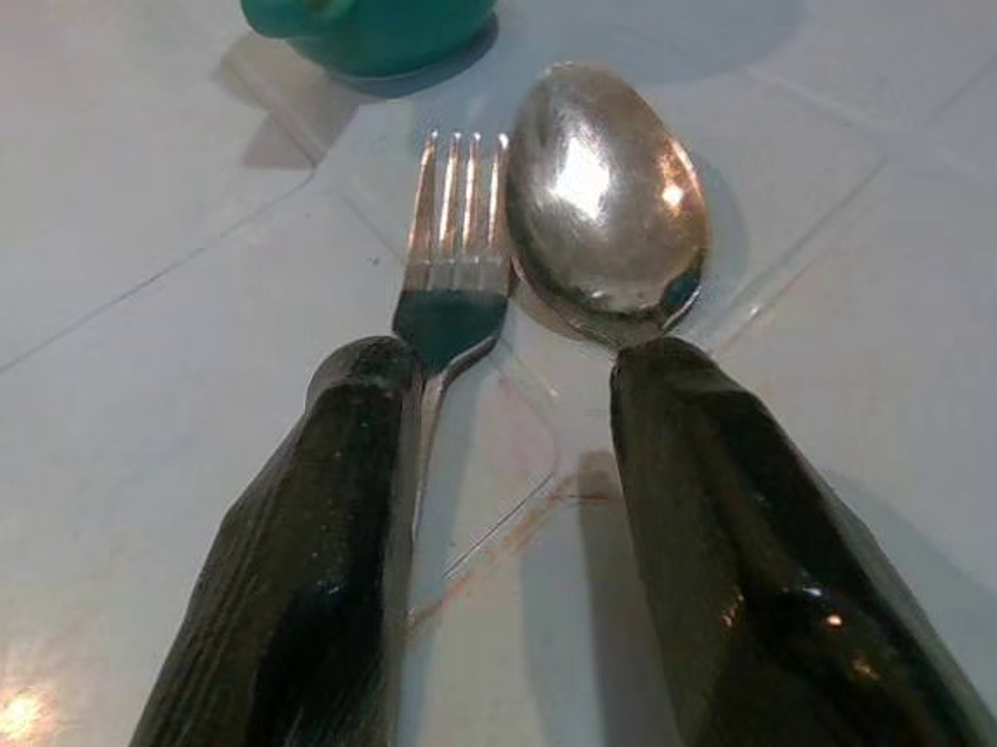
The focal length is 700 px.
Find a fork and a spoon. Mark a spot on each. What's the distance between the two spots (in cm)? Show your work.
Fork: at (456, 253), depth ≈ 14.5 cm
Spoon: at (607, 201), depth ≈ 12.8 cm
Offset across the image ≈ 2.8 cm
Depth offset = 14.5 − 12.8 = 1.7 cm
Total distance = √(offset across the image² + depth offset²) = √(2.8² + 1.7²) = 3.3 cm
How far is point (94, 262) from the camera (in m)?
0.171
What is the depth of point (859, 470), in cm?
10.5
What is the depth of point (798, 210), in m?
0.145
